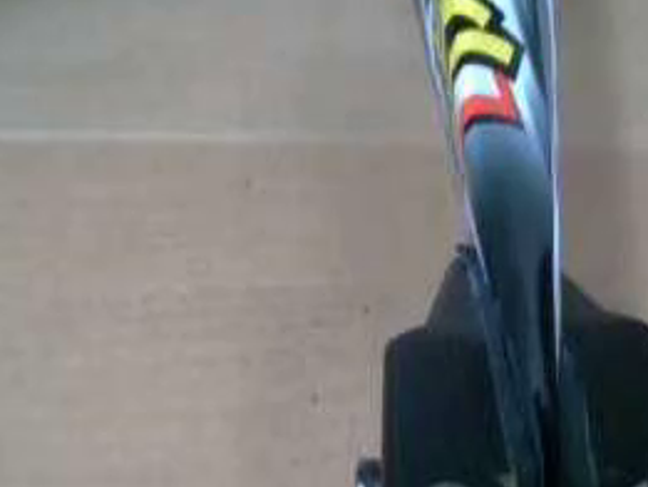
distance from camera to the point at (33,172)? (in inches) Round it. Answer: 10 inches
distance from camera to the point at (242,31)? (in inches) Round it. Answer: 11 inches
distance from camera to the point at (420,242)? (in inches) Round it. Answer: 9 inches
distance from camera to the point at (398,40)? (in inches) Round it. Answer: 10 inches
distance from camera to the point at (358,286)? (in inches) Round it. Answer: 9 inches
